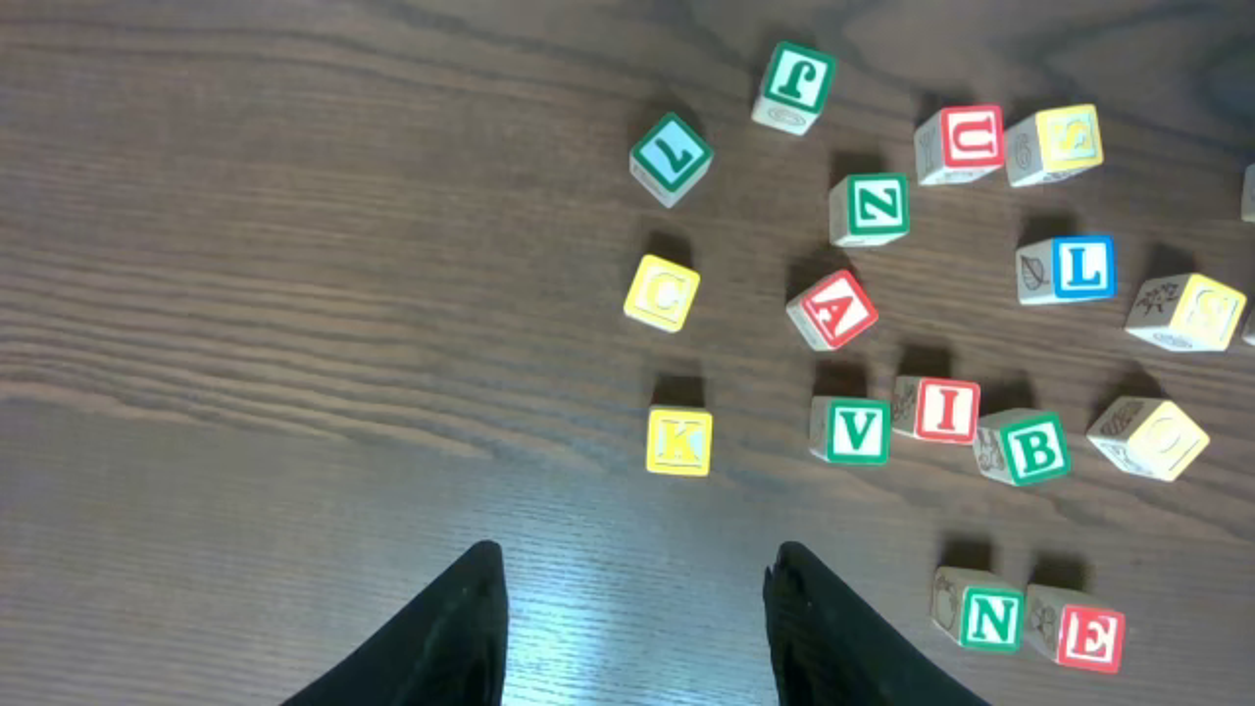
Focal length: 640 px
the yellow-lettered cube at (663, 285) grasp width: 1 inch
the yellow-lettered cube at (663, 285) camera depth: 12 inches
